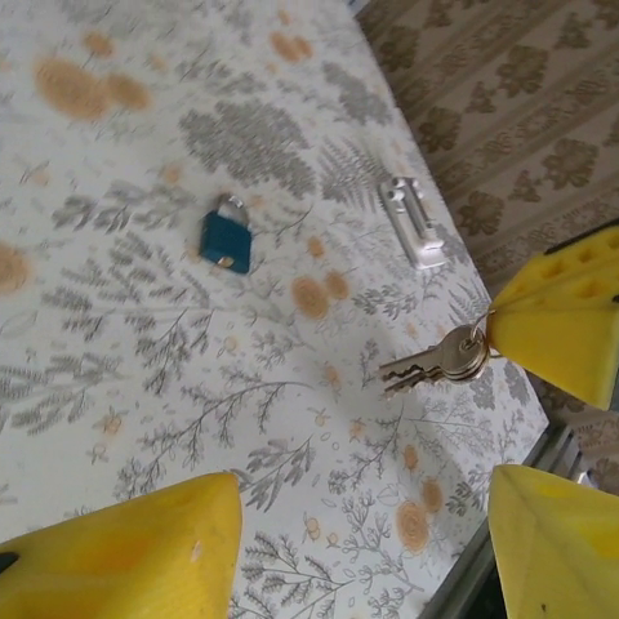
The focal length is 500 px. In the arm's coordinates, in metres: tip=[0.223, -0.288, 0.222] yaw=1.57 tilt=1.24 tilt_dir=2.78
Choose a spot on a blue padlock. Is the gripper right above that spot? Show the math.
Blue padlock: pixel (226, 243)
Spot straight below the gripper: (15, 598)
Error right in the image ≈ 0.050 m
Error up in the image ≈ 0.222 m
Image right, in the arm's axes = (cos(yaw), sin(yaw)) = (cos(1.57), sin(1.57)) = (0.001, 1.000)
Image up, in the arm's axes = (-sin(yaw), cos(yaw)) = (-1.000, 0.001)
Move = error right * image right + error up * image up = 0.050 * (0.001, 1.000) + 0.222 * (-1.000, 0.001) = (-0.222, 0.050) m
Target = tip + move = (0.223, -0.288) + (-0.222, 0.050) = (0.001, -0.238) m
Distance to move = sqrt((-0.222)^2 + 0.050^2) = 0.228 m
Lined up (within 0.02 m)? 0.228 >= 0.02, so no
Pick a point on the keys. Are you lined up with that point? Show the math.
Keys: pixel (437, 364)
Spot straight below the gripper: (15, 598)
Error right in the image ≈ 0.055 m
Error up in the image ≈ 0.058 m
Image right, in the arm's axes = (cos(yaw), sin(yaw)) = (cos(1.57), sin(1.57)) = (0.001, 1.000)
Image up, in the arm's axes = (-sin(yaw), cos(yaw)) = (-1.000, 0.001)
Move = error right * image right + error up * image up = 0.055 * (0.001, 1.000) + 0.058 * (-1.000, 0.001) = (-0.058, 0.055) m
Target = tip + move = (0.223, -0.288) + (-0.058, 0.055) = (0.165, -0.233) m
Distance to move = sqrt((-0.058)^2 + 0.055^2) = 0.080 m
Lined up (within 0.02 m)? 0.080 >= 0.02, so no
